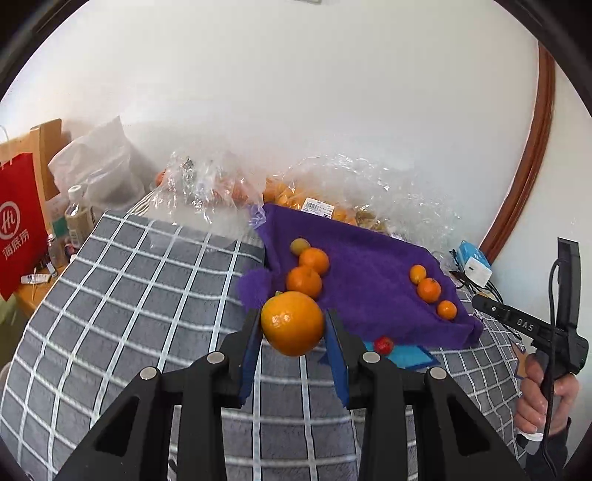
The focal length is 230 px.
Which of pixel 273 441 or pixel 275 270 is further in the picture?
pixel 275 270

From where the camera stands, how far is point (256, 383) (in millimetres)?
171

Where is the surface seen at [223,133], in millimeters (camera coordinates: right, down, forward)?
(-153, -275, 436)

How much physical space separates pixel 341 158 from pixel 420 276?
0.870ft

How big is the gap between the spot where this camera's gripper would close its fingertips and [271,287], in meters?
0.097

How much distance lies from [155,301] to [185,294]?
1.35 inches

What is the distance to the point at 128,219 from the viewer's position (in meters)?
0.254

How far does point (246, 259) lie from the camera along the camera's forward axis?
0.285 meters

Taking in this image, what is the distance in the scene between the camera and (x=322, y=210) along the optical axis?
1.396 ft

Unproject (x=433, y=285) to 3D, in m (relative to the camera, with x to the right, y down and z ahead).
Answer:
(0.226, 0.045, 0.314)

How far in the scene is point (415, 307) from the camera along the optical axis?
307 mm

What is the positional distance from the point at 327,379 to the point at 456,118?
64.3cm

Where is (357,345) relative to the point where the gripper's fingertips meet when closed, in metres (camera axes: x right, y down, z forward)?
(0.027, 0.001, -0.045)

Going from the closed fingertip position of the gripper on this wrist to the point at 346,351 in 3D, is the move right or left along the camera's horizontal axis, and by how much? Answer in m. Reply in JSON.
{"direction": "right", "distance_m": 0.021}

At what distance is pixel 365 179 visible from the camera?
0.415 metres

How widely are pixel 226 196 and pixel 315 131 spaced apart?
0.842 feet

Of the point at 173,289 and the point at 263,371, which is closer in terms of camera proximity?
the point at 263,371

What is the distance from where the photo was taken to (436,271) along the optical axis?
37.3 centimetres

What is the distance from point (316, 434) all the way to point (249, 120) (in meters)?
0.534

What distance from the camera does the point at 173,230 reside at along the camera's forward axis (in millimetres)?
276

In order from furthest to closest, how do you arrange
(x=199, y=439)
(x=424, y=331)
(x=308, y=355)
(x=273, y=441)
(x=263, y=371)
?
1. (x=424, y=331)
2. (x=308, y=355)
3. (x=263, y=371)
4. (x=273, y=441)
5. (x=199, y=439)

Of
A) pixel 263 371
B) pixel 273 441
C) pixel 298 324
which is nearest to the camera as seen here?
pixel 298 324

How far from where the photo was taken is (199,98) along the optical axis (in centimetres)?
38.6

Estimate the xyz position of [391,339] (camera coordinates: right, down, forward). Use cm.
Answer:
(11.5, 9.6, 23.6)

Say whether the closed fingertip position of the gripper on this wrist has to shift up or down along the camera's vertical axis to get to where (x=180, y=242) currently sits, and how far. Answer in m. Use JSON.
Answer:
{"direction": "up", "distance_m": 0.053}

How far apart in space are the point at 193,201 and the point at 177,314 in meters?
0.180
